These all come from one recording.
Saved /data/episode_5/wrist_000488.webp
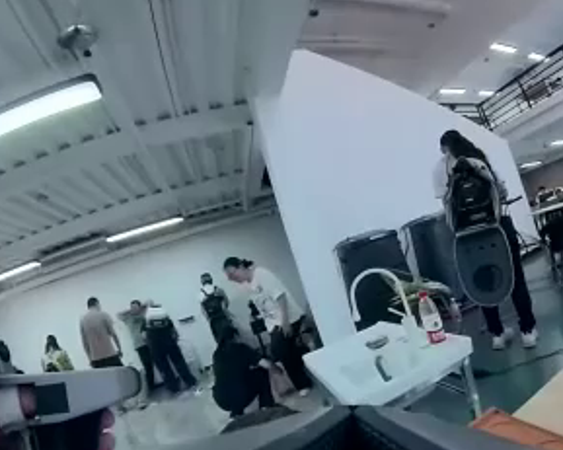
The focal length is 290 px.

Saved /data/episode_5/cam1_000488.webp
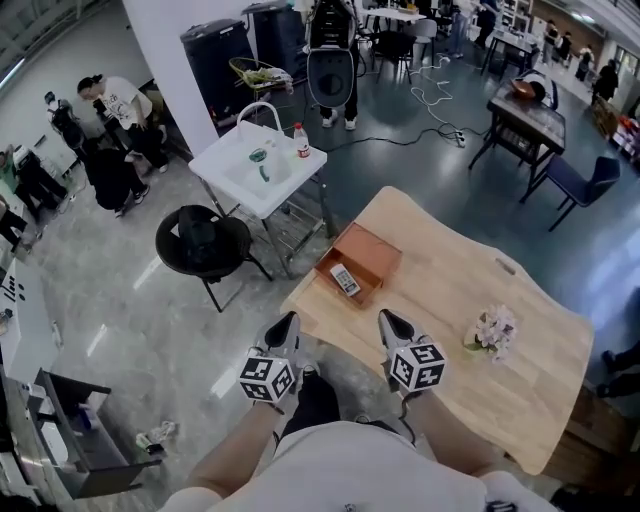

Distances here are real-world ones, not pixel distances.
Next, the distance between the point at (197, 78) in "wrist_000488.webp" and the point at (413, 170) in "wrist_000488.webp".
234 centimeters
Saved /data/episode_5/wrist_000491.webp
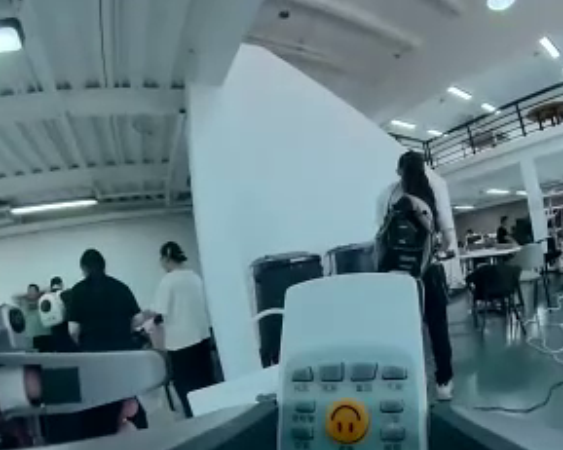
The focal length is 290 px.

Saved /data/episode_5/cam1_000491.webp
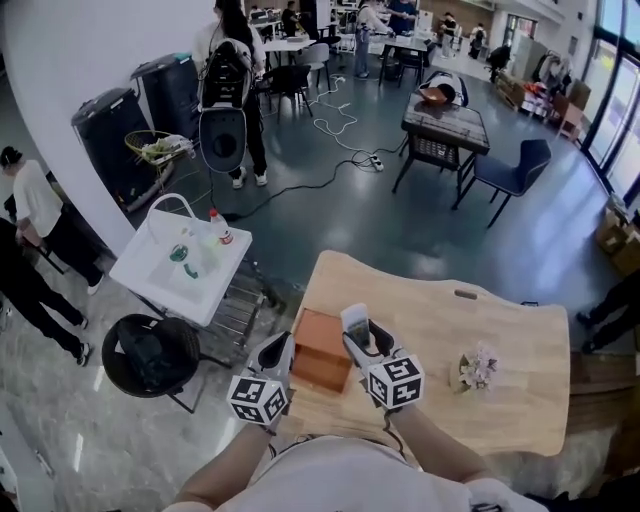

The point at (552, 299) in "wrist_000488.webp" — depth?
172 centimeters
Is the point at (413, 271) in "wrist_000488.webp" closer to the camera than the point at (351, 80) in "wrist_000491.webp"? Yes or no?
yes
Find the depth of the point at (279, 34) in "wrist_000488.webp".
177 centimeters
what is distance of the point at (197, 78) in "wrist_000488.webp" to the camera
234 centimeters
